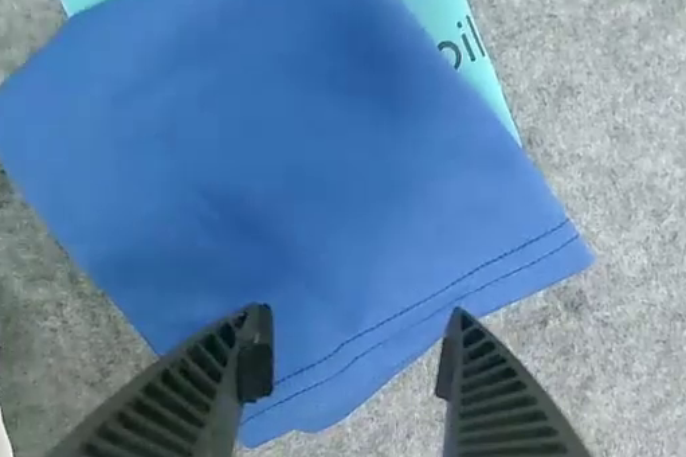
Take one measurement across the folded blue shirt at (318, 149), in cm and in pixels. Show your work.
Real span ≈ 14.6 cm
Edges: (110, 296), (445, 60)
Span in the image = √((445 - 110)² + (296 - 60)²) = 410 px
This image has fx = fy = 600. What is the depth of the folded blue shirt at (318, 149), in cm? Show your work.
Distance from the camera = focal length × real span / span in the image = 600 × 14.6 / 410 = 21.4 cm
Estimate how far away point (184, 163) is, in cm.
20.2
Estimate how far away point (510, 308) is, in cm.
28.1
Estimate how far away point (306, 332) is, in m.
0.21
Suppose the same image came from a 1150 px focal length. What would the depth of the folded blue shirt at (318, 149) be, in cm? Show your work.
Distance from the camera = focal length × real span / span in the image = 1150 × 14.6 / 410 = 41.0 cm
